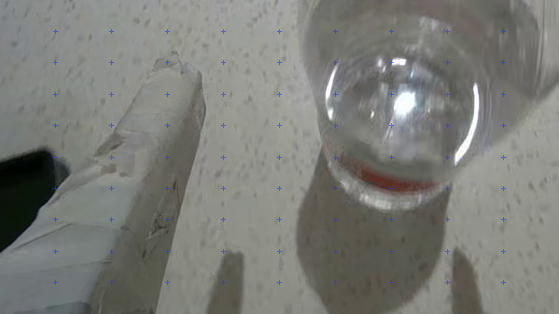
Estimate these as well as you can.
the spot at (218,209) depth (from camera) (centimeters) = 25.4
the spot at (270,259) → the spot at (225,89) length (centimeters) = 9.1
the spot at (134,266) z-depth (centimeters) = 8.4
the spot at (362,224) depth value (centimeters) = 24.0
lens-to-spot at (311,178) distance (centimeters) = 24.9
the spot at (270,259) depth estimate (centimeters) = 24.5
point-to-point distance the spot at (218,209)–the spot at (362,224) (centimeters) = 7.2
